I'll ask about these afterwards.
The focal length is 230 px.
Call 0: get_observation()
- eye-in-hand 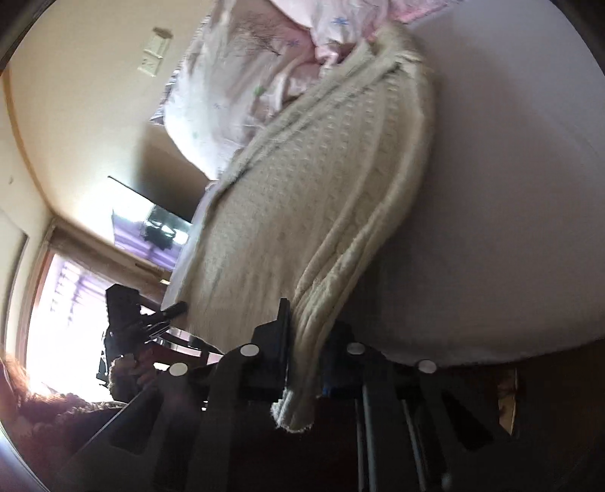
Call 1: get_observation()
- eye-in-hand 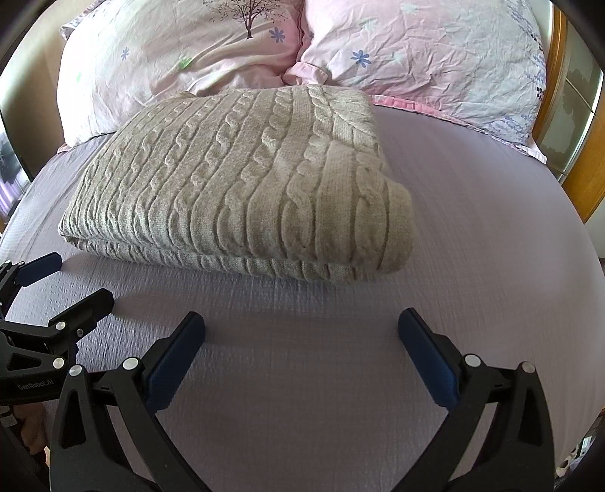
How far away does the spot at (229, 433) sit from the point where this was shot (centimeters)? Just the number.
6.8
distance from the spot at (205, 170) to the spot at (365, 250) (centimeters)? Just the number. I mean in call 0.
68.2
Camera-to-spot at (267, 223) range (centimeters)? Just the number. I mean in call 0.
23.3
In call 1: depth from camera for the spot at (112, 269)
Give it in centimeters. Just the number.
11.1
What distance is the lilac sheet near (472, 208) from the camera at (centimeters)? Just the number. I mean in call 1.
14.7
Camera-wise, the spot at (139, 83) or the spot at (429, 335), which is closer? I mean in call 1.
spot at (429, 335)
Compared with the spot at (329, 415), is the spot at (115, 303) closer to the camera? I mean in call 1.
Nope.
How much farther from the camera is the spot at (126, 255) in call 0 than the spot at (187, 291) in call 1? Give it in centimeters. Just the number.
205.3
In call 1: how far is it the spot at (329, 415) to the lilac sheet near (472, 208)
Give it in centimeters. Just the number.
17.4
